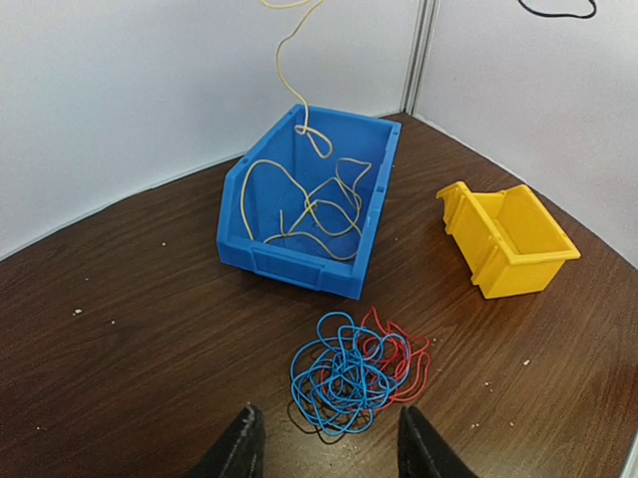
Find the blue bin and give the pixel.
(309, 204)
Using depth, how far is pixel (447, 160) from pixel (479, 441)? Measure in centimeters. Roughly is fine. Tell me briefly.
The Euclidean distance from pixel (447, 160) to pixel (479, 441) measures 50 cm.
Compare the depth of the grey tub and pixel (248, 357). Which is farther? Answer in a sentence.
I'd need a view that shows the grey tub, and this one doesn't.
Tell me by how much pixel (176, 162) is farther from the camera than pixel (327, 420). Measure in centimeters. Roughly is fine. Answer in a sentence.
The offset in depth of pixel (176, 162) relative to pixel (327, 420) is 25 cm.
